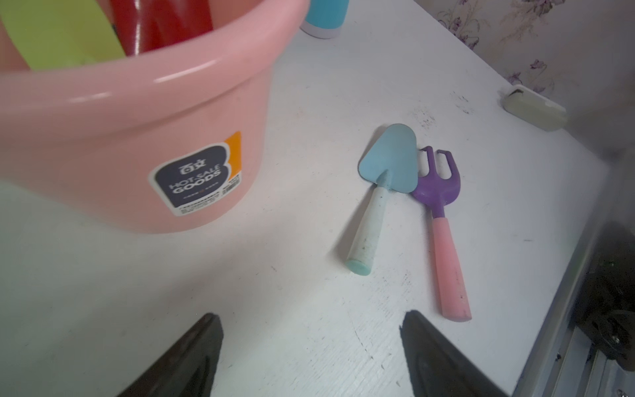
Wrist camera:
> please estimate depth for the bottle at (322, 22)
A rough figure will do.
It's roughly 14 inches from the lens.
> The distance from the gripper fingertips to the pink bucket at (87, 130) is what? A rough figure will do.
4 inches in a straight line.
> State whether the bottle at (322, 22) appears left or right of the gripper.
Hmm, right.
